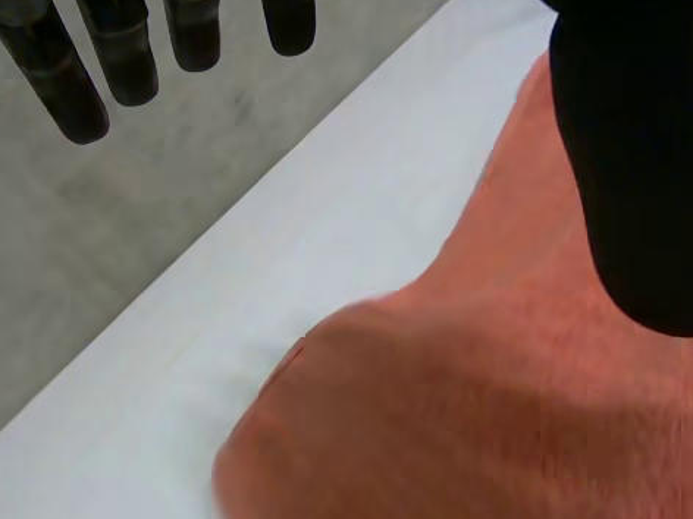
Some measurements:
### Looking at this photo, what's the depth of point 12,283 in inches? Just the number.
18.5

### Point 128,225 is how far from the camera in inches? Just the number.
20.9

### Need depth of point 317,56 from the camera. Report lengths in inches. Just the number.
25.8

